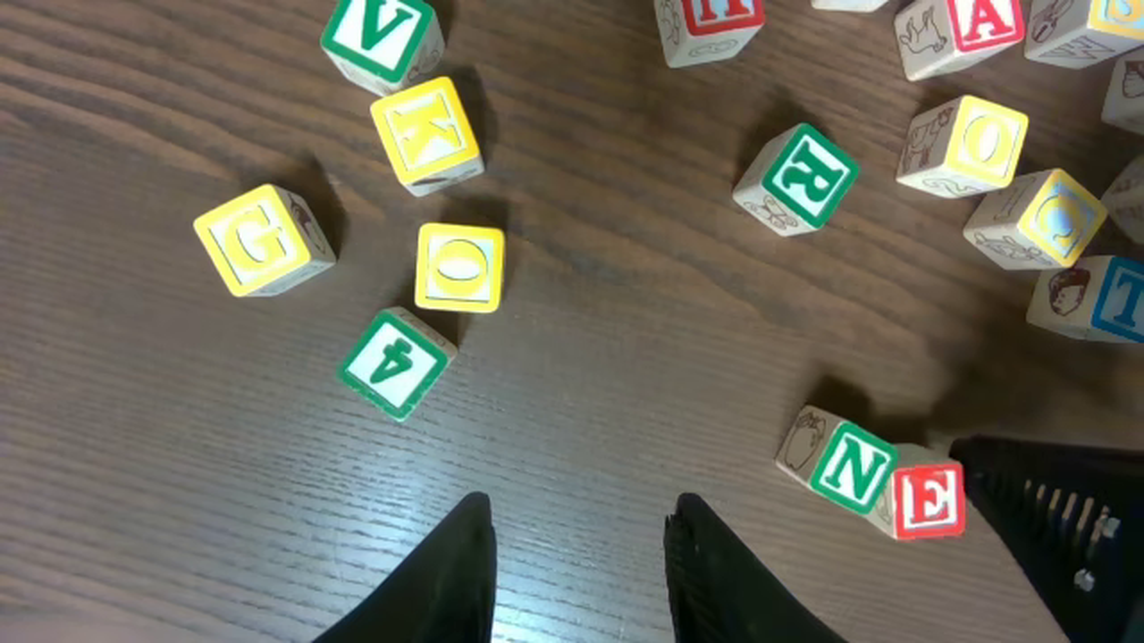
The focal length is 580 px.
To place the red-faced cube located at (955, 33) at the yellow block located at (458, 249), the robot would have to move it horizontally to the left in the image.
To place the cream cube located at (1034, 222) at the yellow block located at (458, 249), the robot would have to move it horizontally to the left in the image.
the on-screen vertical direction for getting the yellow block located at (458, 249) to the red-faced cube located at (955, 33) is up
